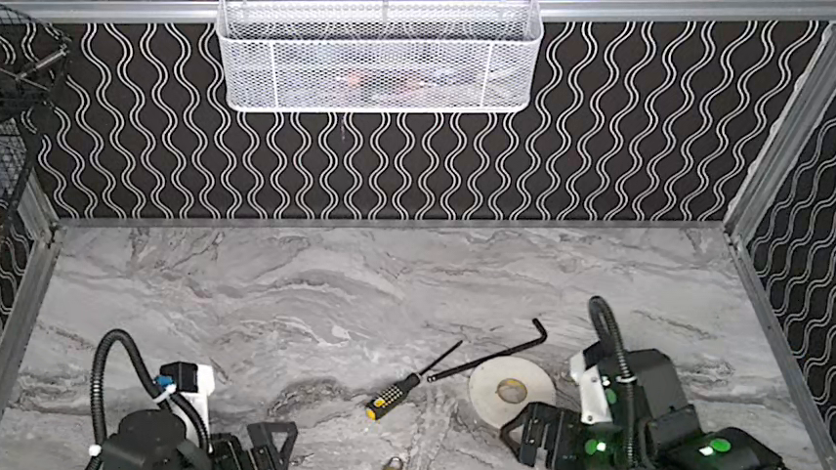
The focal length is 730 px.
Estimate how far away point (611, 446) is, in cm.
70.0
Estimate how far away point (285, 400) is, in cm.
101.3
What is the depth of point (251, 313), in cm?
111.0
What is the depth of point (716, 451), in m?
0.595
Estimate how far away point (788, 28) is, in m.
0.990
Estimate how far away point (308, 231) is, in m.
1.218
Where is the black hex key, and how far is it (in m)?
(536, 323), 1.097 m
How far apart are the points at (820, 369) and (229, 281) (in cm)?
88.0
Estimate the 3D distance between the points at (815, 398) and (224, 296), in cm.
89.3
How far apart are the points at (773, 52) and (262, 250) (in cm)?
80.2
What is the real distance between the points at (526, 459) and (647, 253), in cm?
57.9
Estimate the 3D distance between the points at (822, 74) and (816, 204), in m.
0.182
